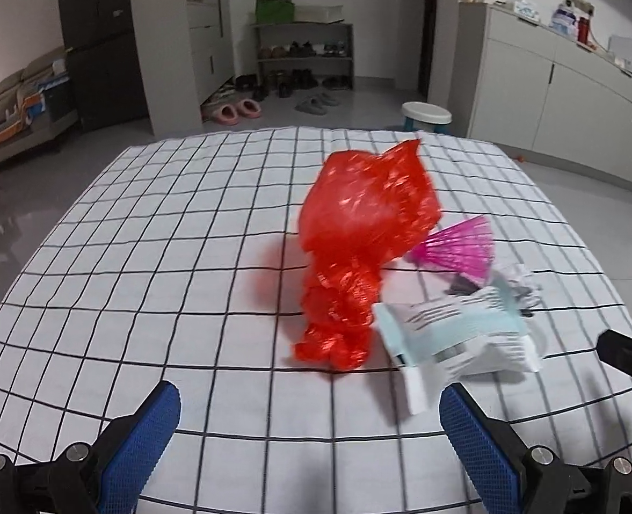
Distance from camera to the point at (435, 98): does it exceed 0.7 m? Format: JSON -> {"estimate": true}
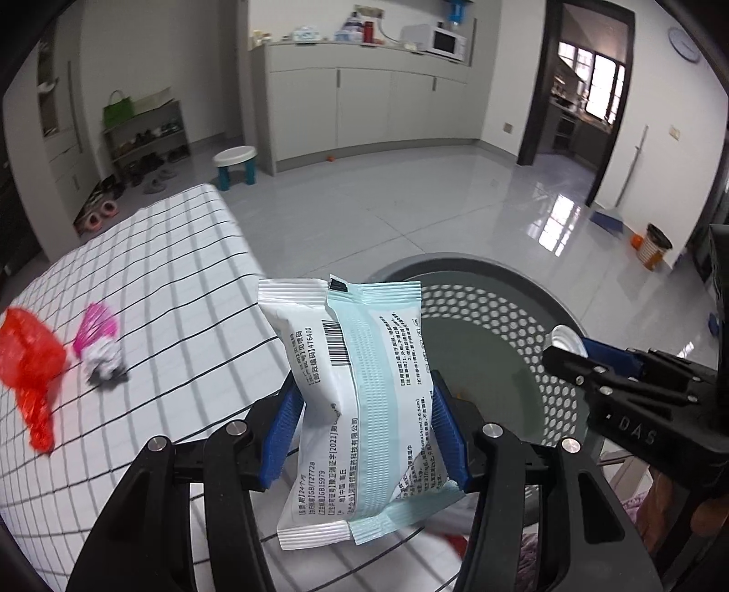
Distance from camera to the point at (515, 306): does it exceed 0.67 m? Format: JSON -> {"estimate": false}
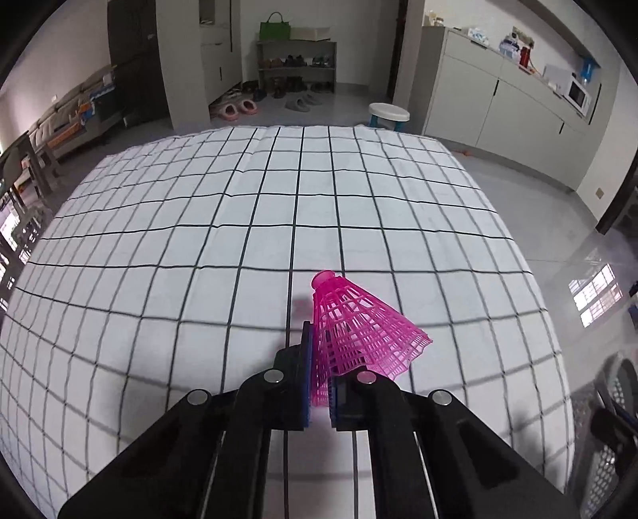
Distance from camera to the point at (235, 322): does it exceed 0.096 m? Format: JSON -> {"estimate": true}
